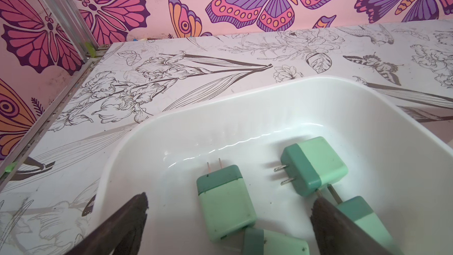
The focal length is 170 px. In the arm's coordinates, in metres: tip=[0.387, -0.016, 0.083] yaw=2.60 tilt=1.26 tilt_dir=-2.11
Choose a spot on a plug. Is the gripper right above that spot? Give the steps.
Plug: pixel (226, 206)
Spot straight below the gripper: (232, 228)
Gap right in the picture: about -0.004 m
Gap up in the picture: about 0.014 m
Picture right, in the arm's axes = (cos(yaw), sin(yaw)) = (cos(2.60), sin(2.60)) = (-0.857, 0.516)
Picture up, in the arm's axes = (-sin(yaw), cos(yaw)) = (-0.516, -0.857)
Move = gap right * picture right + gap up * picture up = -0.004 * (-0.857, 0.516) + 0.014 * (-0.516, -0.857) = (-0.004, -0.014) m
New position = tip + move = (0.387, -0.016) + (-0.004, -0.014) = (0.383, -0.030) m
Length of the move = sqrt((-0.004)^2 + (-0.014)^2) = 0.015 m
Lined up (within 0.02 m)? 0.015 < 0.02, so yes
